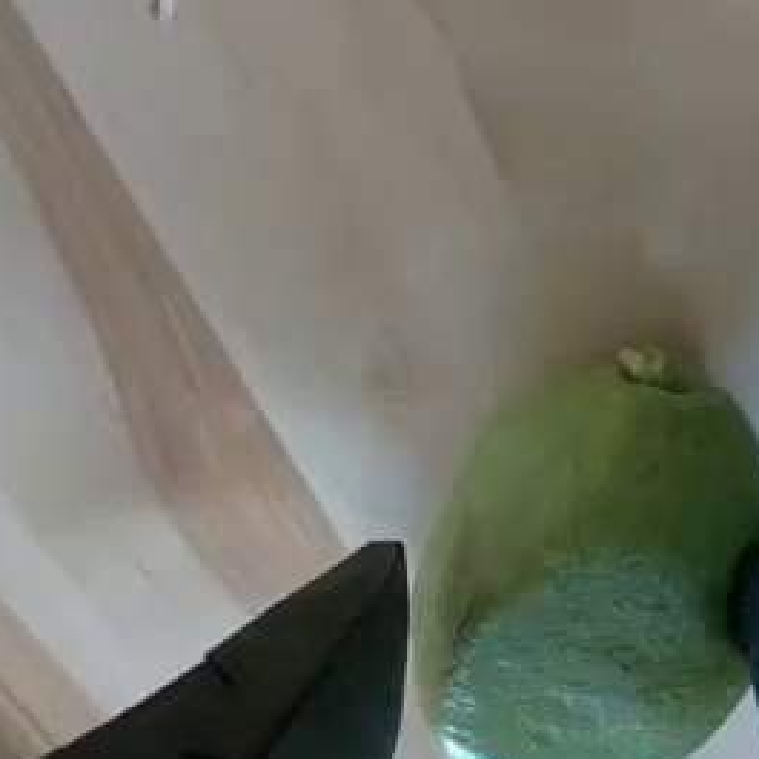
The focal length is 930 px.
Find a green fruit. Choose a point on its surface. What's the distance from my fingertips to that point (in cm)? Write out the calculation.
Where the fingertips would meet: at (590, 591), depth ~ 11.0 cm
Green fruit: at (591, 574), depth ~ 10.0 cm
Forward = object depth - fingertip depth = 10.0 - 11.0 = -1.0 cm
Right of the fingertips ~ -0.1 cm
Down from the fingertips ~ -0.4 cm
Straight-line distance = sqrt(forward**2 + right**2 + down**2) = sqrt((-1.0)**2 + (-0.1)**2 + (-0.4)**2) = 1.1 cm
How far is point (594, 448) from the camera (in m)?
0.104
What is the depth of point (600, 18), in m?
0.100
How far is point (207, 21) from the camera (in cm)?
10.2
